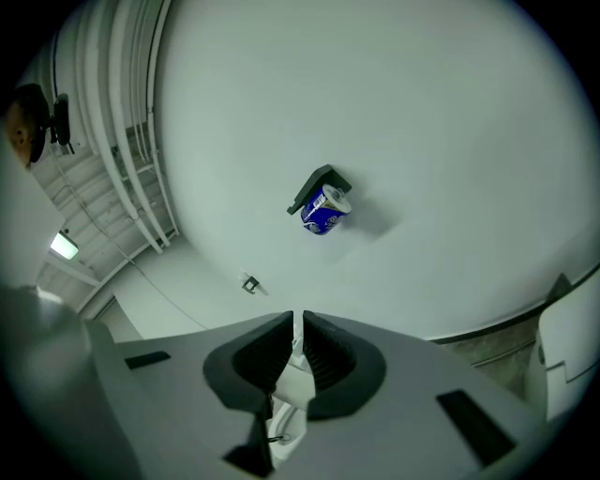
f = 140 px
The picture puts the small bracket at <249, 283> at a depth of 129.6 cm.
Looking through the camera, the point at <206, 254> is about 177.5 cm away.
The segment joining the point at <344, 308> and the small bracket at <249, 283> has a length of 91.1 cm.
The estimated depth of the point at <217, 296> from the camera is 195.2 cm.
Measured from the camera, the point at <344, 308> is 77.4 cm away.
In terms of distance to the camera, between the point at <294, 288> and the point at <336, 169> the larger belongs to the point at <294, 288>.
